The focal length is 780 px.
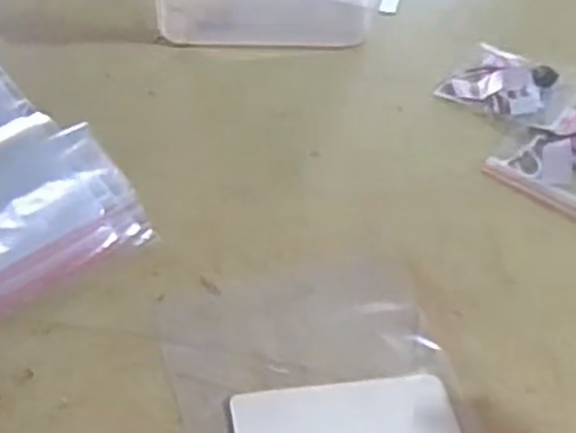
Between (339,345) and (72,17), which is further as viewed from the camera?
(72,17)

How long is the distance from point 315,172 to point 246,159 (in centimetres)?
4.0

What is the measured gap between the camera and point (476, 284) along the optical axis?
0.431 meters

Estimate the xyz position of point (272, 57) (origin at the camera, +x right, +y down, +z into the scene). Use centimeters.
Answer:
(-1.2, -10.3, 51.5)

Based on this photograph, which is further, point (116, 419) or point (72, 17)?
point (72, 17)

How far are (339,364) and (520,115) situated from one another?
199 millimetres

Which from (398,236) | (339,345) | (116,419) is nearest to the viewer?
(116,419)

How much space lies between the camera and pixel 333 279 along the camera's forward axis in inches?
16.63

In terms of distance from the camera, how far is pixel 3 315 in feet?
1.264

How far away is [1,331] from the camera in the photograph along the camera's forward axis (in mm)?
380

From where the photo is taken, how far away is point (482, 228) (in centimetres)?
45.1

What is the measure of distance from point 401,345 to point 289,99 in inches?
6.74

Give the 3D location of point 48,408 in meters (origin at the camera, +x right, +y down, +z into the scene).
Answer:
(-0.114, 0.092, 0.363)

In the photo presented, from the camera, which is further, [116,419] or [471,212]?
[471,212]

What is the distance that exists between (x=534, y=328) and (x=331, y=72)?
0.634ft

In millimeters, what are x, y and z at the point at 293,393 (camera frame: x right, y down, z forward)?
(1, 83, 382)

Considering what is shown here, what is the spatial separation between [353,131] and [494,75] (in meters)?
0.100

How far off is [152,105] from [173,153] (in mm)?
41

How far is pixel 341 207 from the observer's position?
45.0 centimetres

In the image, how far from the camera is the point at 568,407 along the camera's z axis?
399 mm

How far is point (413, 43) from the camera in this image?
53.5 centimetres

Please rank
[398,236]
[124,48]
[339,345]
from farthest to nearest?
[124,48], [398,236], [339,345]

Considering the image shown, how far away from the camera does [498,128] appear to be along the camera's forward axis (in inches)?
19.45
